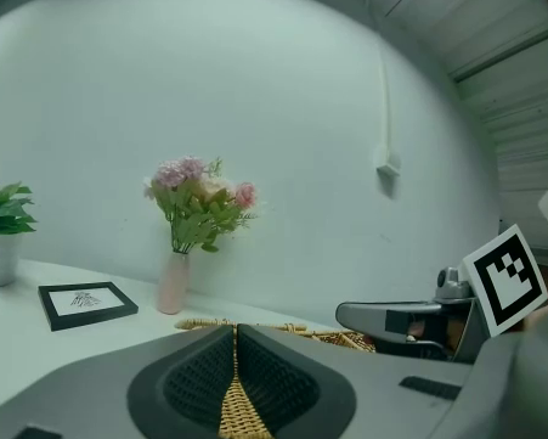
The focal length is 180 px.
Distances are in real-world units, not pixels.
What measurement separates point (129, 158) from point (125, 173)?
43mm

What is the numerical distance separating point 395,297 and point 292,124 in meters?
0.77

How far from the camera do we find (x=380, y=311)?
146 millimetres

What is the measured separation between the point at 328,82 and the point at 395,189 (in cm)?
47.6

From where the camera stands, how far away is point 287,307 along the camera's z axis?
0.53 meters

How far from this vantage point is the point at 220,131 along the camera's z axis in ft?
1.58

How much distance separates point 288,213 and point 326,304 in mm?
329

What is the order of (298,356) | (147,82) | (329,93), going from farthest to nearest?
(329,93) > (147,82) > (298,356)

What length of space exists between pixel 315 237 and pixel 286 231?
0.10 metres

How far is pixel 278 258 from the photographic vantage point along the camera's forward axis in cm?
52.8

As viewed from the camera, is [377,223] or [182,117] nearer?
[182,117]

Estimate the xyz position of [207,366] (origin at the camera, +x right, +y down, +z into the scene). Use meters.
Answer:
(-0.027, 0.065, 0.063)

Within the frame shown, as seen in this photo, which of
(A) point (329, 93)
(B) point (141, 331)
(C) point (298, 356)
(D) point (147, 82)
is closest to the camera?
(C) point (298, 356)

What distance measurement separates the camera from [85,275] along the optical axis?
27.6 centimetres

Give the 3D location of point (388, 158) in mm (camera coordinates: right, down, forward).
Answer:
(420, -223, 634)

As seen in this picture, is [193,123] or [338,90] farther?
[338,90]

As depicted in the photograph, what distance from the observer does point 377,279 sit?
65.2 centimetres

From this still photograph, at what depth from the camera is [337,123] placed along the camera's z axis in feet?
2.01

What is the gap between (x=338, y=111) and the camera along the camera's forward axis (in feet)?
2.03

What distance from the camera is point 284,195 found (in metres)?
0.54

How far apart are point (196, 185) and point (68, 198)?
0.44 meters

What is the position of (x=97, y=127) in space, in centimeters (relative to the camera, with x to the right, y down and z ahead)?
(-50.2, -29.5, 36.6)

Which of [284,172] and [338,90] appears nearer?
[284,172]
